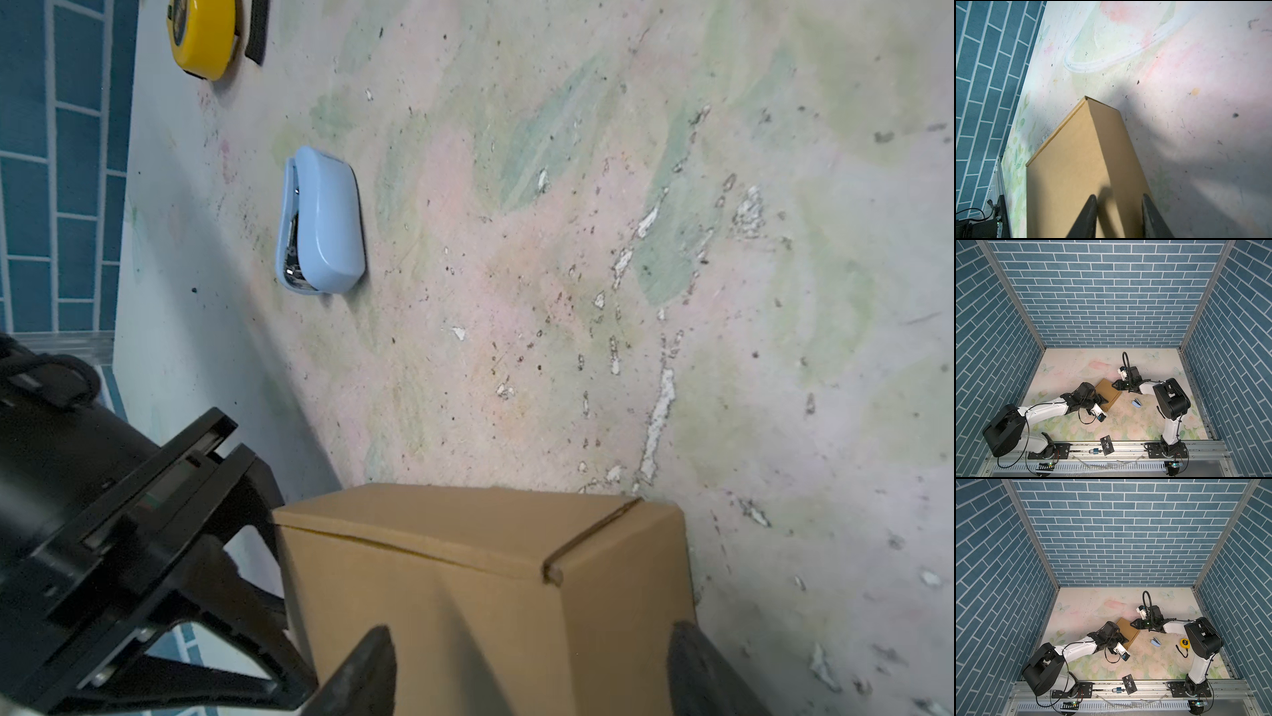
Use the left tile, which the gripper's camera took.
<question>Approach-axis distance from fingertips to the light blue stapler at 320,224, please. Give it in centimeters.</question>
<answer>14.7 cm</answer>
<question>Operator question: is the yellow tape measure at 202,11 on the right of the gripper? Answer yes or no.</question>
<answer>No</answer>
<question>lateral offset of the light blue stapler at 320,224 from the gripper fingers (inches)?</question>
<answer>Left by 3.5 in</answer>
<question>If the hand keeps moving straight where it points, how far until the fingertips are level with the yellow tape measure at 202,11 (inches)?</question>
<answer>10.2 in</answer>
